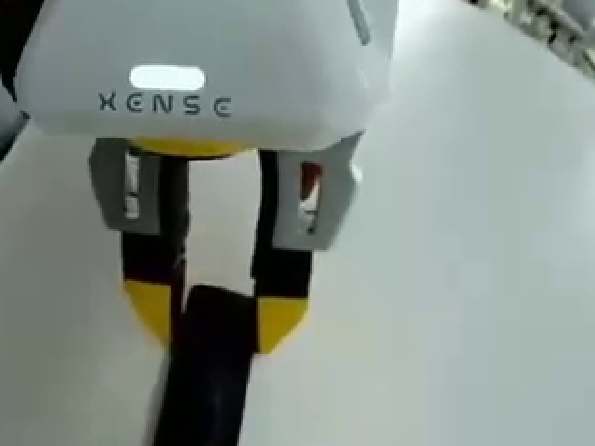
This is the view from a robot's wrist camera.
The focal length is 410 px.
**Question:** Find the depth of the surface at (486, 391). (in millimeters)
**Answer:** 224

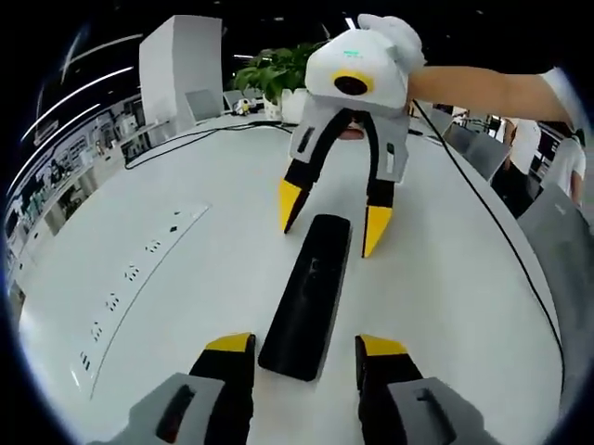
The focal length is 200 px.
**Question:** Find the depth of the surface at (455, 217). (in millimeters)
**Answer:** 237

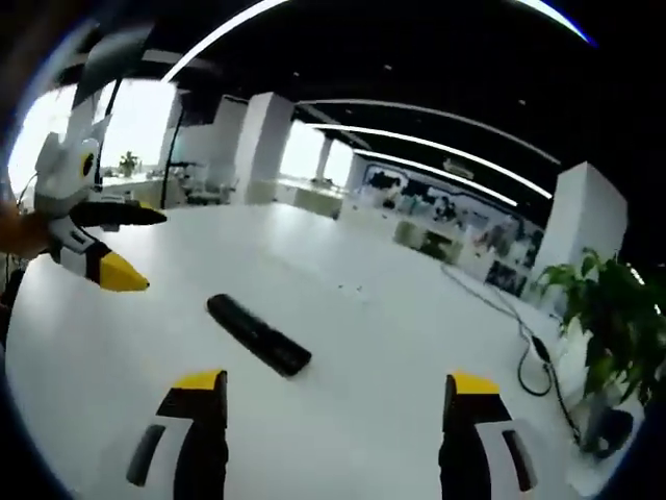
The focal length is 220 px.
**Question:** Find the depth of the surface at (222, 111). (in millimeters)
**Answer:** 2380

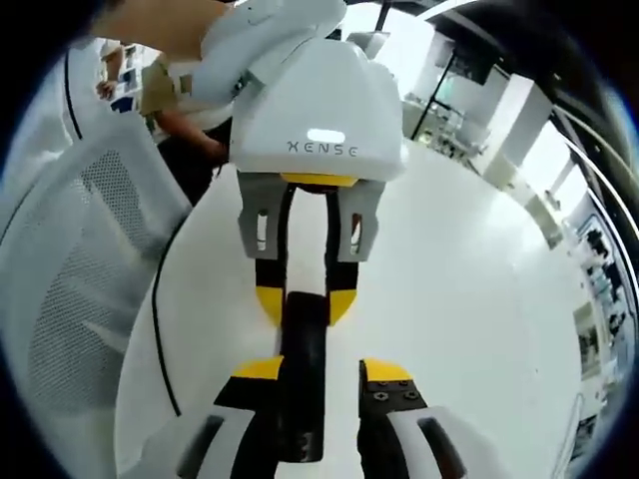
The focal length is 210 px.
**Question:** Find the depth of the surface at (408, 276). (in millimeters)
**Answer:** 246

